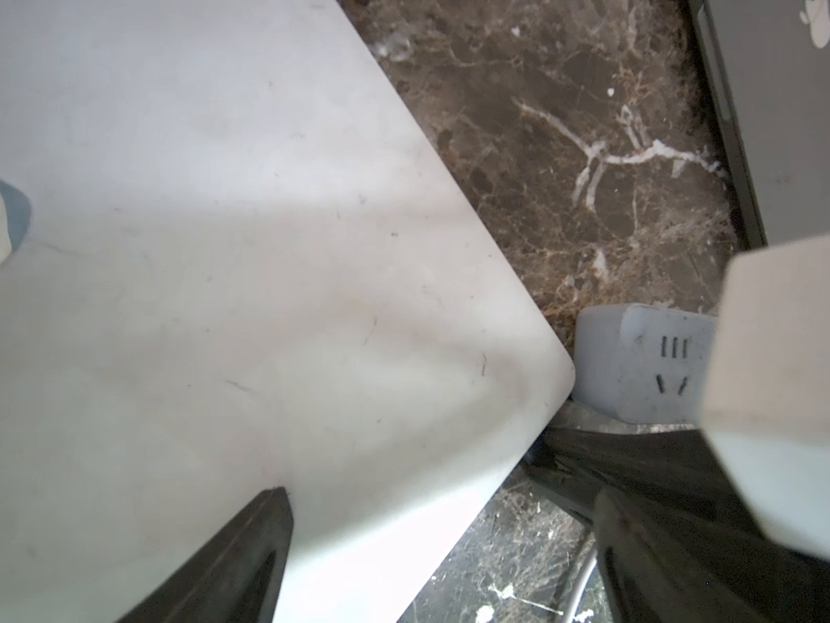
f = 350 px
How much farther forward along the gripper's pointing direction is the silver laptop than the fingertips?
Options: 0.181 m | 0.082 m
Answer: 0.181 m
Calculate the tool-frame translation, excluding approach, that aligns the gripper with the silver laptop.
Options: right 0.213 m; down 0.116 m | left 0.213 m; up 0.116 m | left 0.213 m; down 0.116 m | right 0.213 m; up 0.116 m
Answer: right 0.213 m; up 0.116 m
